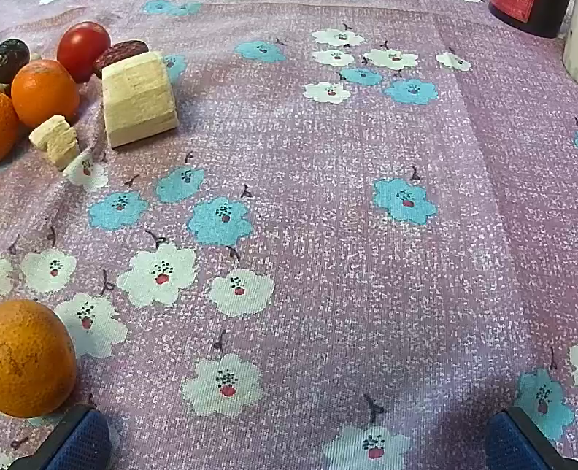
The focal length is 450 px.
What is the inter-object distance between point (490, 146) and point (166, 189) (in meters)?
0.133

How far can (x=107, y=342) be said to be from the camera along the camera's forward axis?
12.2cm

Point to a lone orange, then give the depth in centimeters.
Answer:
(22, 358), 9.1 centimeters

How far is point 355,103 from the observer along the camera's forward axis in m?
0.192

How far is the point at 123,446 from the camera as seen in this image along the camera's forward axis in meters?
0.103

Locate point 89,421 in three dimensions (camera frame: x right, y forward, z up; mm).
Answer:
(-49, 94, -44)

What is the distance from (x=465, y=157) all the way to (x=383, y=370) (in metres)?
0.099

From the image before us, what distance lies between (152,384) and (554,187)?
0.167m

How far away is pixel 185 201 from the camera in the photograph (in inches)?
6.16

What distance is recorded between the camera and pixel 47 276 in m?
0.138

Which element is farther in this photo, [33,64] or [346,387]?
[33,64]

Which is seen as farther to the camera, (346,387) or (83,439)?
(346,387)

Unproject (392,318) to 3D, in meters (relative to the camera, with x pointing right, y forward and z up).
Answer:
(0.030, 0.127, -0.024)

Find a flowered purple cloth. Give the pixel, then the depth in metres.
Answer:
[371, 230], 0.148 metres

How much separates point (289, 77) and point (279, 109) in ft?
0.088

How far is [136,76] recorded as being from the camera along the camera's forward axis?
6.32 inches

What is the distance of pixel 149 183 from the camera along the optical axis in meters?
0.165

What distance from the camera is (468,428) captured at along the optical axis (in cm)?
10.4

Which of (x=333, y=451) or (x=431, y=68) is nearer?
(x=333, y=451)
